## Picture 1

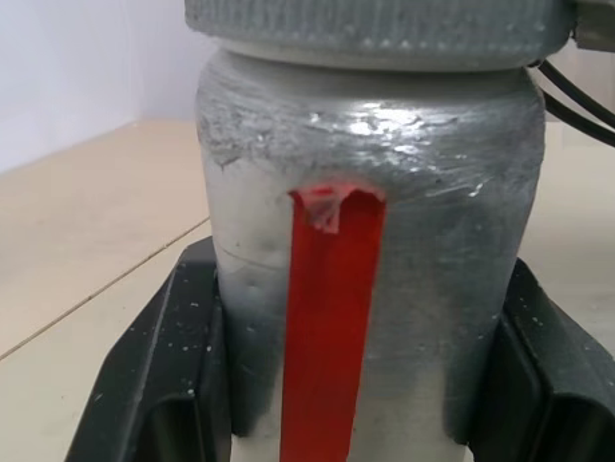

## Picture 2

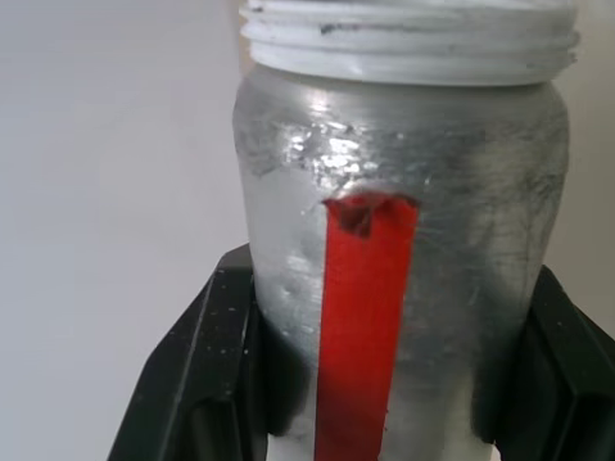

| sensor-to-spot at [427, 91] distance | 5.5 cm. |
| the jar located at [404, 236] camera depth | 5.6 cm. |
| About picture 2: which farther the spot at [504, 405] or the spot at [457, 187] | The spot at [504, 405]. |
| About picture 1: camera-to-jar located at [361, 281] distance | 5.8 cm. |
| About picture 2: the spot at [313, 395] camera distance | 6.9 cm. |
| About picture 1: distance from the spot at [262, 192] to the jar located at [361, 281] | 1.5 cm. |
